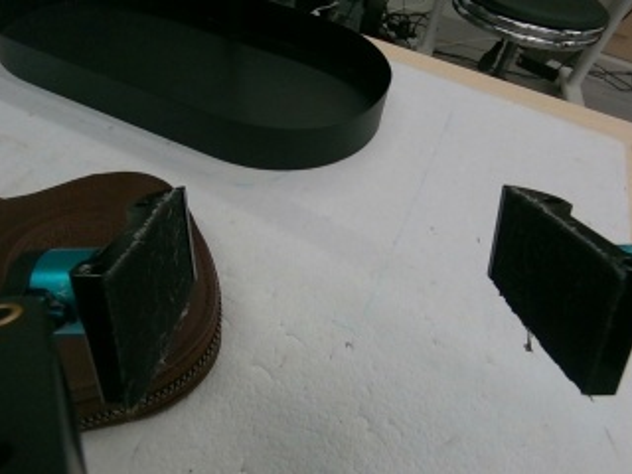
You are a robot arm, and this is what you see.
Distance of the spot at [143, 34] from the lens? ~33.8 centimeters
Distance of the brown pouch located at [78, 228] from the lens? ~17.2 centimeters
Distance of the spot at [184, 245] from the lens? ~11.2 centimeters
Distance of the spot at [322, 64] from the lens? ~33.5 centimeters
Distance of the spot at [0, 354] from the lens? ~5.8 centimeters
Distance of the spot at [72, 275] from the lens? ~7.2 centimeters
